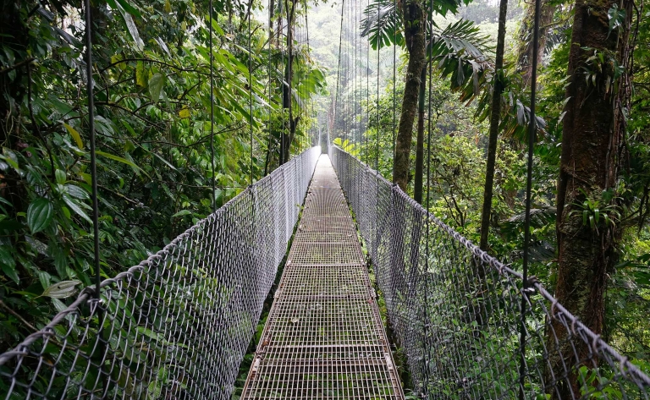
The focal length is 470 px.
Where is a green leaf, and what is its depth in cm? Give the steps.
Pixel: (118, 160)
Endpoints: (96, 151), (141, 170)
Apparent size = √((141 − 96)² + (170 − 151)²) = 49 px
True size ≈ 22.8 cm
Depth = focal length × true size / apparent size = 470 × 22.8 / 49 = 218.7 cm
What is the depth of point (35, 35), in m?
2.305
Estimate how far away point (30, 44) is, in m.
2.330
